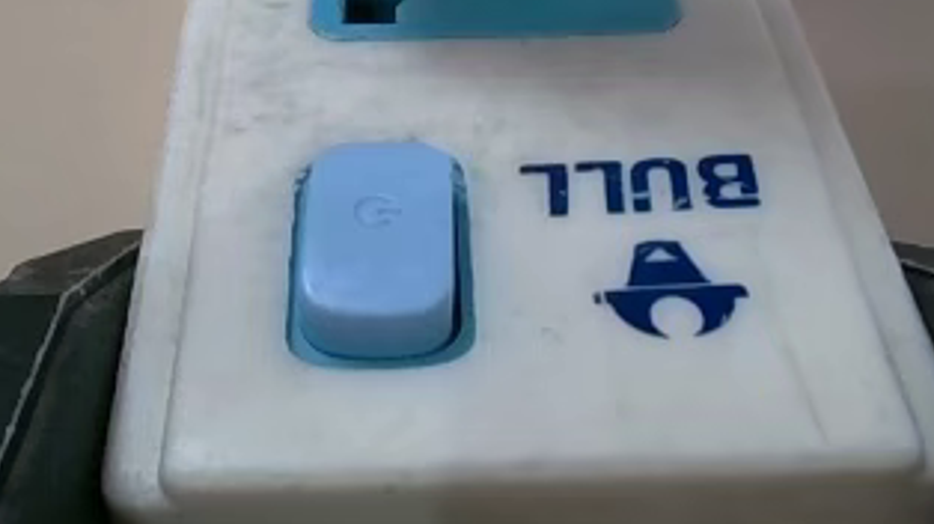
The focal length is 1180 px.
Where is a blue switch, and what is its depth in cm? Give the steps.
Location: (376, 236)
Edge pixels: (295, 253), (456, 253)
Apparent size = 456 - 295 = 161 px
True size ≈ 1.0 cm
Depth = focal length · true size / apparent size = 1180 · 1.0 / 161 = 7.3 cm
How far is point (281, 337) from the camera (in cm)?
7.5
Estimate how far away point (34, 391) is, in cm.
6.8
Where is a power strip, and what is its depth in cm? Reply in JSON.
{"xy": [581, 382], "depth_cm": 7.3}
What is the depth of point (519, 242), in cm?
8.1
